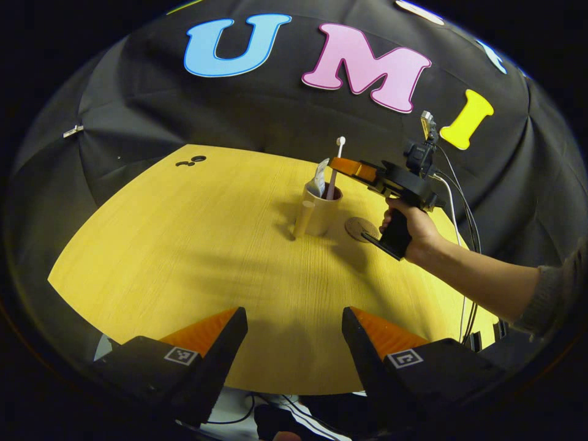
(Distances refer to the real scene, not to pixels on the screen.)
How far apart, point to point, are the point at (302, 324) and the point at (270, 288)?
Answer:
About 8.1 cm
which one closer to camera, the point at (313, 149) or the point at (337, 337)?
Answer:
The point at (337, 337)
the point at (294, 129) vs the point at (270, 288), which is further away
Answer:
The point at (294, 129)
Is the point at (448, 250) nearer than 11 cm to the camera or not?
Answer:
Nope
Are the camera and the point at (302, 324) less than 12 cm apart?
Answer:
Nope
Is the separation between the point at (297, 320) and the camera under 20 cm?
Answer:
Nope
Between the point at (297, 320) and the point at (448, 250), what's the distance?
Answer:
About 24.1 cm
